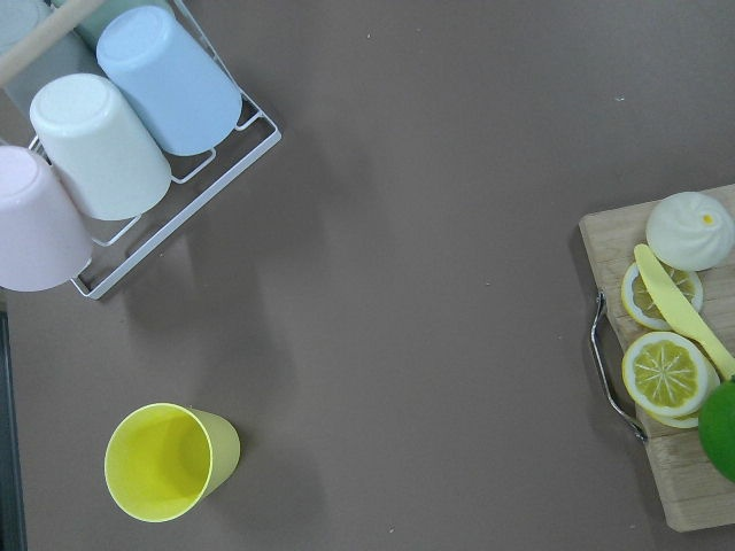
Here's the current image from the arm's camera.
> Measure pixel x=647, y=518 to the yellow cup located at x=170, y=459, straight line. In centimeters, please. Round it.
around 36 centimeters
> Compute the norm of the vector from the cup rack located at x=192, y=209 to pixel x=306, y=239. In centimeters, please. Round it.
around 11 centimeters
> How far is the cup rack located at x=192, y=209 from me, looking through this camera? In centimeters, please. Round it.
around 49 centimeters
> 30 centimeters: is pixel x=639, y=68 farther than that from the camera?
yes
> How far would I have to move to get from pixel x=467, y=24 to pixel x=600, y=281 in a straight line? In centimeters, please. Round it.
around 26 centimeters
